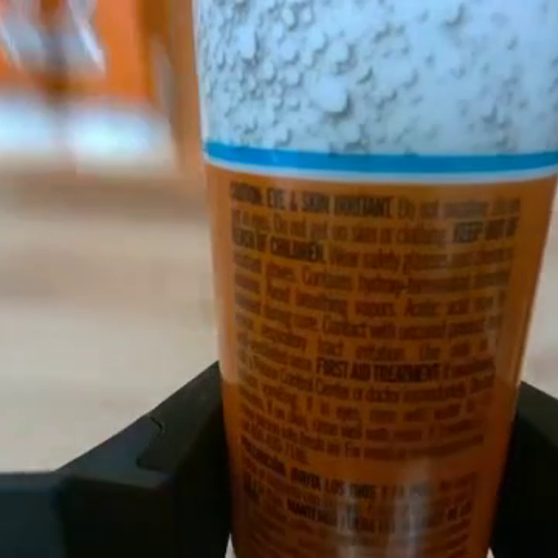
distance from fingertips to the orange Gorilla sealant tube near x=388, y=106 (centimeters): 6.6
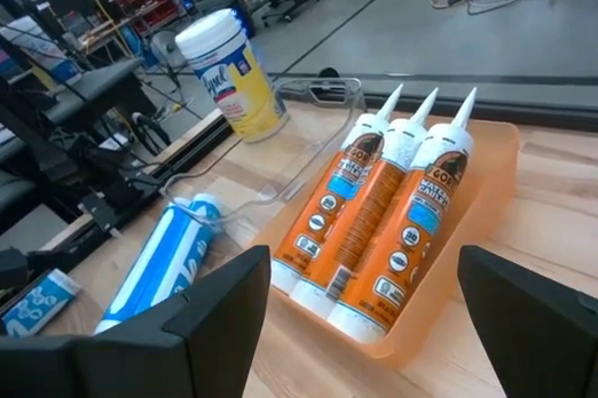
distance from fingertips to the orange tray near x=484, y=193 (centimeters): 23.6
